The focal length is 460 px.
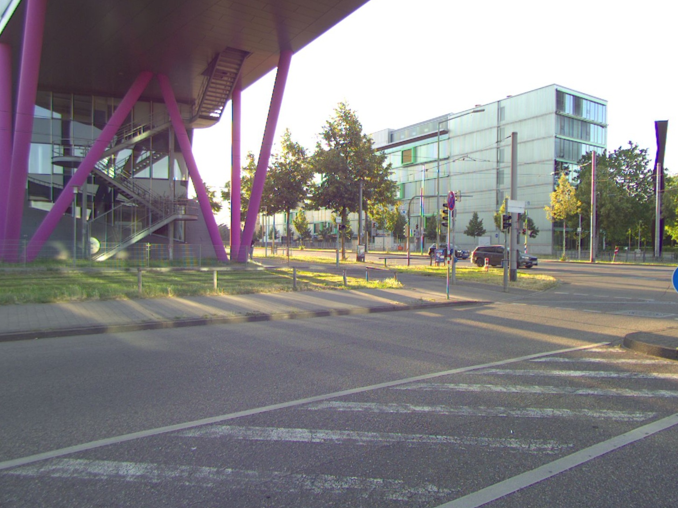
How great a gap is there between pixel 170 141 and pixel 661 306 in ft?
97.0

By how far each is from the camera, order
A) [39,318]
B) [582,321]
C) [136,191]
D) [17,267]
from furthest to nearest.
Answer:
[136,191] > [17,267] > [582,321] > [39,318]

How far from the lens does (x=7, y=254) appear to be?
78.1 ft

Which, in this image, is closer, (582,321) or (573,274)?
(582,321)

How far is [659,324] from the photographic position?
8.59m

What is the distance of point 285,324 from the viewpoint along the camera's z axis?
9.06m

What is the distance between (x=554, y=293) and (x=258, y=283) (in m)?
10.3

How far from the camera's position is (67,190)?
2653 cm

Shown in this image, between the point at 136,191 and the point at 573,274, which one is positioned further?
the point at 136,191

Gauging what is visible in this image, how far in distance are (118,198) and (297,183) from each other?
18979 millimetres

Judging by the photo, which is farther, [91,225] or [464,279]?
[91,225]

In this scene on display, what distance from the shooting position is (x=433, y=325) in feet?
30.3

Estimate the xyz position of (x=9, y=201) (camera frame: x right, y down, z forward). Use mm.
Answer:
(-16762, -2576, 22635)

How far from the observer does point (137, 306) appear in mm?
10163

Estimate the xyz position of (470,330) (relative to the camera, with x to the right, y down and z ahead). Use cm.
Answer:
(244, 137, 870)

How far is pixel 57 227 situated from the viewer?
31368mm

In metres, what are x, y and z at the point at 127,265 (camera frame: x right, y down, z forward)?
(-10.32, 0.53, 21.94)

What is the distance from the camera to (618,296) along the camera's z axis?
15.3 m

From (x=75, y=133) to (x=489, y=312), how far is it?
32.7 metres

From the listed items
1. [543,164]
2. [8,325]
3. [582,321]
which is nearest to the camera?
[8,325]

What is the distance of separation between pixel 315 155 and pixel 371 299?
30.2 m

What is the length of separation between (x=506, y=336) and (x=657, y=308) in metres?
6.53

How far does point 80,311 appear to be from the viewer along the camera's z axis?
9432mm
